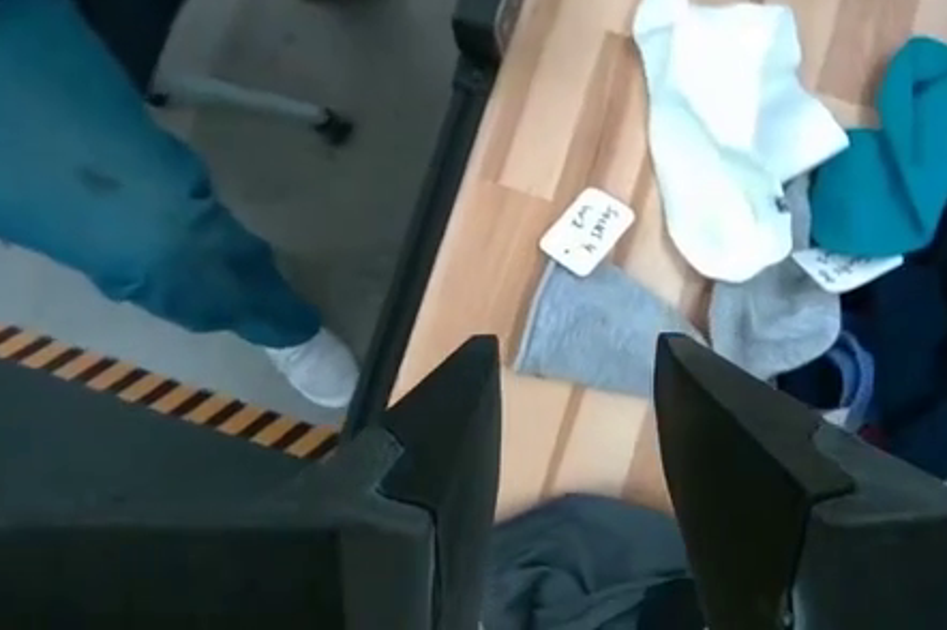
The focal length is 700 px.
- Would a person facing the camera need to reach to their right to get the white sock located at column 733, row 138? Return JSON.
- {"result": "no"}
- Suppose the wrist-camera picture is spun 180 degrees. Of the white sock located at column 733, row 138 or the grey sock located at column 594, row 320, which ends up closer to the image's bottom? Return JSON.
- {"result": "the white sock"}
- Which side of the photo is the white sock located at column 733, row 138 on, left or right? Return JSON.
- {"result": "right"}
